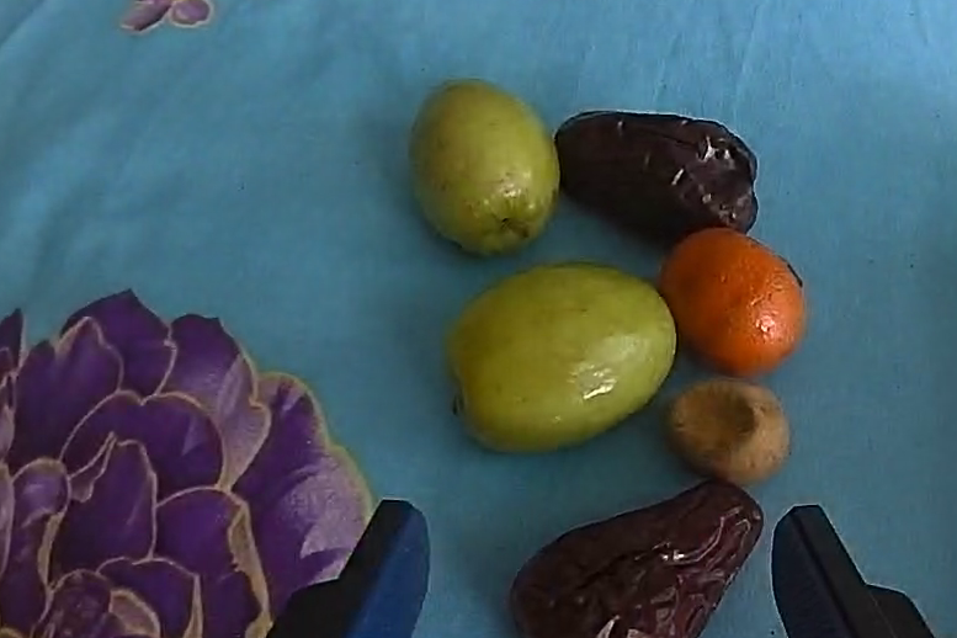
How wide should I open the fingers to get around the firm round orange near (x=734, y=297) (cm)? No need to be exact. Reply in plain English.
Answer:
In reality, the firm round orange near (x=734, y=297) is 3cm wide.
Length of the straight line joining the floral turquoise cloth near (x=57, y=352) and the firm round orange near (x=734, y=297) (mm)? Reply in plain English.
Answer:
The distance of the floral turquoise cloth near (x=57, y=352) from the firm round orange near (x=734, y=297) is about 171mm.
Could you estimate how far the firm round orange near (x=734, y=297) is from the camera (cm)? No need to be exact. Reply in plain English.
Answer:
The distance between the lens and the firm round orange near (x=734, y=297) is 16cm.
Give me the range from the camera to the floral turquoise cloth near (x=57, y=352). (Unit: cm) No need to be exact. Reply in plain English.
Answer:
The range from the camera to the floral turquoise cloth near (x=57, y=352) is 16cm.
